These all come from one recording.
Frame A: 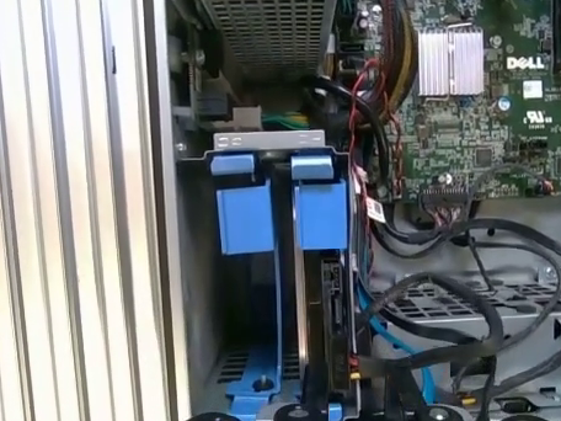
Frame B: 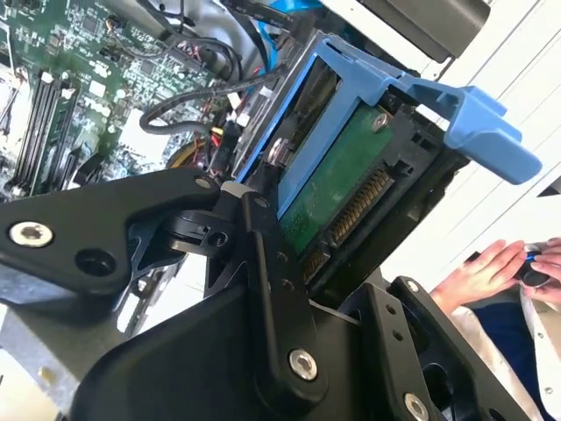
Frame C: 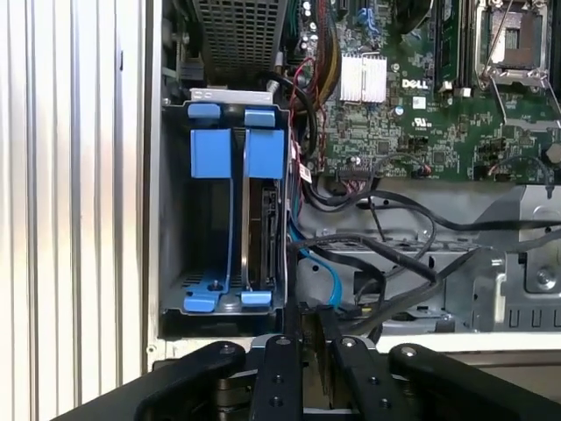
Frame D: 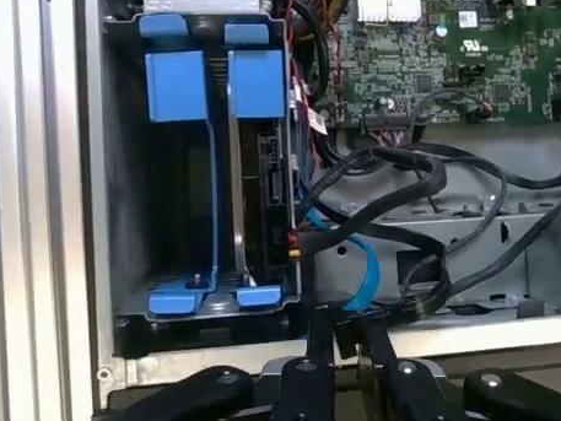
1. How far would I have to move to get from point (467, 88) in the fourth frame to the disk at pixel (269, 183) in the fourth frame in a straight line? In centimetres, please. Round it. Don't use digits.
twenty-one centimetres
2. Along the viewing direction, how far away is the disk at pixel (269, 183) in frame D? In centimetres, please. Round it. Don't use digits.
nineteen centimetres
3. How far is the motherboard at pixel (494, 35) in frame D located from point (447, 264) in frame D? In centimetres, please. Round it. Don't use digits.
nineteen centimetres
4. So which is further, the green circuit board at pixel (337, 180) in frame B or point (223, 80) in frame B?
point (223, 80) in frame B
